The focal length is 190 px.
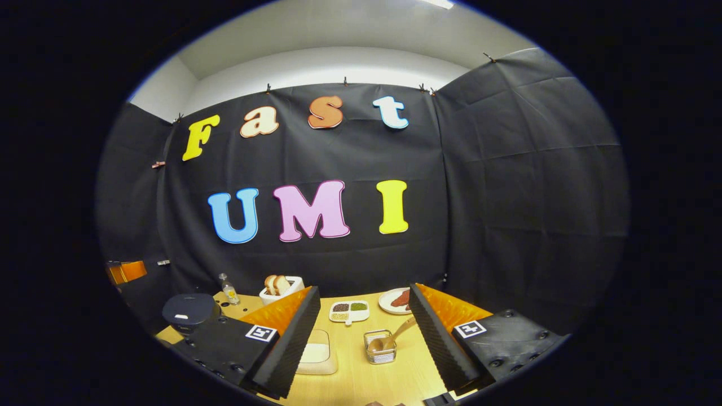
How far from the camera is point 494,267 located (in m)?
0.653

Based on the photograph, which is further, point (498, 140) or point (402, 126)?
point (402, 126)

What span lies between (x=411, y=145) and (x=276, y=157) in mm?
753

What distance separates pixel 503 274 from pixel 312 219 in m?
0.991

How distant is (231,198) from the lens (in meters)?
0.772

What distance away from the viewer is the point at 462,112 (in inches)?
30.58

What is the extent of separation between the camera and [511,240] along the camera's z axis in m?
0.587

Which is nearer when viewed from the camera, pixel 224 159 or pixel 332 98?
pixel 224 159

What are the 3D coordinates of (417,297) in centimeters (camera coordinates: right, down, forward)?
(4.0, 7.1, 10.8)

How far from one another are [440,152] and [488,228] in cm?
59.8

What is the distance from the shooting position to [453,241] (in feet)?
3.080

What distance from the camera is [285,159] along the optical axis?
828 millimetres

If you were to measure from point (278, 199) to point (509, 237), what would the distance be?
1.119 meters

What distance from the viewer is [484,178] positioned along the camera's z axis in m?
0.732

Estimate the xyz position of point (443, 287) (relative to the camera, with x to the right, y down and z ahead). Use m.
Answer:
(0.536, 0.582, 0.981)

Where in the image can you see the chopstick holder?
(379, 347)

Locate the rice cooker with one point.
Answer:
(189, 312)

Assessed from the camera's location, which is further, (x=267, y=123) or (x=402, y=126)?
(x=402, y=126)

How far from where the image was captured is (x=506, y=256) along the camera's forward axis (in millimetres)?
602
